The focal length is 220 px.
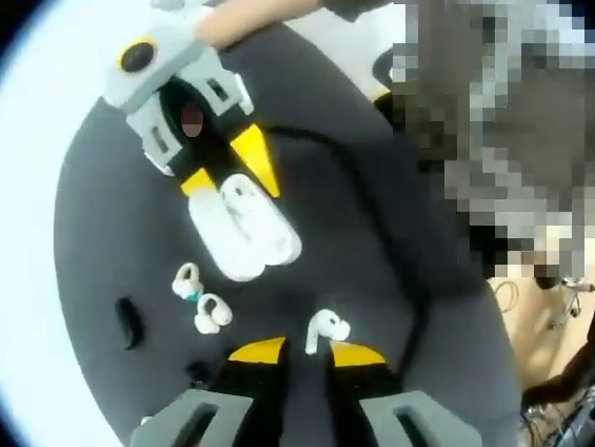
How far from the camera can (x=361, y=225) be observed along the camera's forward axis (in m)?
0.130

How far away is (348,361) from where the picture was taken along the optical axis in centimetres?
7.9

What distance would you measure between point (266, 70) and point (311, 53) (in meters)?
0.045

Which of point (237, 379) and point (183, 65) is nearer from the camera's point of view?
point (237, 379)

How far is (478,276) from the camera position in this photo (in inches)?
4.14

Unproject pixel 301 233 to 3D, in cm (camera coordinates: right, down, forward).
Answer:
(0.3, 0.6, 13.9)

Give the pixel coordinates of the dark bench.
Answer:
(384, 253)

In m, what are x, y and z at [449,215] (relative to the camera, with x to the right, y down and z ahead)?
(0.095, -0.006, 0.117)

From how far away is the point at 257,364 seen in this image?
0.078m

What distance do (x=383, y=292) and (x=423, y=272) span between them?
0.028 meters

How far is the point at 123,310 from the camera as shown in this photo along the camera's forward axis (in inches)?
6.40

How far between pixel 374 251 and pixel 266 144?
0.346ft

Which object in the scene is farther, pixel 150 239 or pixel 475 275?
pixel 150 239

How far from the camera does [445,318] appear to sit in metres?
0.107

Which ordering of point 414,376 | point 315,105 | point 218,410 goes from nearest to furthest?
point 218,410, point 414,376, point 315,105

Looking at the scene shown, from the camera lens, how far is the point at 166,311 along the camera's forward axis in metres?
0.159

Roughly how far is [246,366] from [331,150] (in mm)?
134

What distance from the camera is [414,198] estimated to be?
0.125m

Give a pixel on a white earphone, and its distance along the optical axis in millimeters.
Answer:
[324, 328], 121 millimeters
